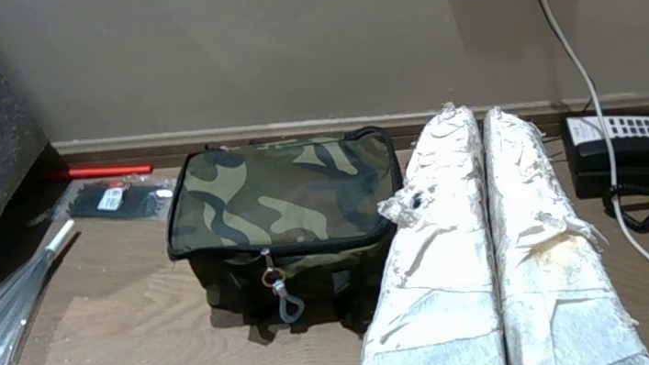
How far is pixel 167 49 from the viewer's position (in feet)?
3.336

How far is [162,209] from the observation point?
3.639 feet

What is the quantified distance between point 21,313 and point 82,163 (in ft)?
1.050

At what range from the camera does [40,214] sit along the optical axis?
1.168 m

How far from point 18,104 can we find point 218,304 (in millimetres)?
494

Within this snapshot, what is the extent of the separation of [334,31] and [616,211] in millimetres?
525

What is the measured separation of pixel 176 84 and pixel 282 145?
0.266 m

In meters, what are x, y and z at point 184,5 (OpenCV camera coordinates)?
(-0.209, -0.273, 0.952)

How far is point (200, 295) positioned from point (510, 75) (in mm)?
609

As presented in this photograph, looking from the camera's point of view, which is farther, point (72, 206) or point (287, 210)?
point (72, 206)

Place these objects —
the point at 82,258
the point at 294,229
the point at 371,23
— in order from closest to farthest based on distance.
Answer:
the point at 294,229, the point at 371,23, the point at 82,258

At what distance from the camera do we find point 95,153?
1.197 meters

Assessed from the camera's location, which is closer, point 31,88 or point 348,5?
point 348,5

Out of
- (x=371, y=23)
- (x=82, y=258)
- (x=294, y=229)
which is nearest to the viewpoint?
(x=294, y=229)

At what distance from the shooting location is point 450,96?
993 millimetres

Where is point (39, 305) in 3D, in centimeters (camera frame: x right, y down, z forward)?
(-43.8, 19.2, 102.4)

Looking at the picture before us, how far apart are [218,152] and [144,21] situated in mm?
253

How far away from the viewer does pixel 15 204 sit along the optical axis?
1.202 m

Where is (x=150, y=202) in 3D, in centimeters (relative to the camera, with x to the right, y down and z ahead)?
(-30.3, 3.4, 113.0)

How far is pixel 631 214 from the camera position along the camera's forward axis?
0.862 metres

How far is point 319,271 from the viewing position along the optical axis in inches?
31.38

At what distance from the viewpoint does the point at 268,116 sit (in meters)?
1.091

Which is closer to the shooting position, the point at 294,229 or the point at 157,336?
the point at 294,229
